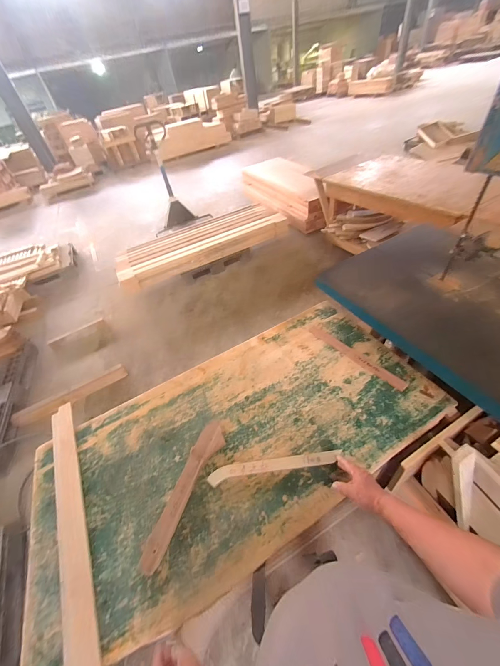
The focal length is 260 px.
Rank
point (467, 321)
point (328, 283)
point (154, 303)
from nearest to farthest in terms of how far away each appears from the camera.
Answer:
point (467, 321)
point (328, 283)
point (154, 303)

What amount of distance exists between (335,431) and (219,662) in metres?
1.078

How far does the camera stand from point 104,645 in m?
0.550

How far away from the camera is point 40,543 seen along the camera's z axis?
2.300 feet

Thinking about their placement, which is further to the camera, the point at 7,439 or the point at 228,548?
the point at 7,439

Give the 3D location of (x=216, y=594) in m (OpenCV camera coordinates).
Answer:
(-0.073, 0.578, 0.575)

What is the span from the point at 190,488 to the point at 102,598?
0.913 ft

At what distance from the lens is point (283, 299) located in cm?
262.4

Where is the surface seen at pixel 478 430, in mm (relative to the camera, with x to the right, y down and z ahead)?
(698, 298, 795)

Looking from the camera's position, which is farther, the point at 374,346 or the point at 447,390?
the point at 374,346

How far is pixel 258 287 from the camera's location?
2.777 meters

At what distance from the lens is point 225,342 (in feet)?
7.427

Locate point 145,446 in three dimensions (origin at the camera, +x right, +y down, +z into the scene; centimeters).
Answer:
(-33.7, 36.6, 83.8)

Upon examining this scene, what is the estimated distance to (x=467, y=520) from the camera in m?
0.720

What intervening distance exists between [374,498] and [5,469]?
7.258 ft

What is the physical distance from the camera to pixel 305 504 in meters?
0.668

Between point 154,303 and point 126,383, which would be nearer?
point 126,383

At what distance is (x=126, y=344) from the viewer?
2353 millimetres

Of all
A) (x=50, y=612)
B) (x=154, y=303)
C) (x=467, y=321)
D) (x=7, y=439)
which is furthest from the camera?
(x=154, y=303)

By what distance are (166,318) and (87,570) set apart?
2083 millimetres

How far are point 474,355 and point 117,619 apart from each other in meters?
1.249

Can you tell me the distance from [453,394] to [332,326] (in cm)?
45.2

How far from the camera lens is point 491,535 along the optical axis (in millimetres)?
677
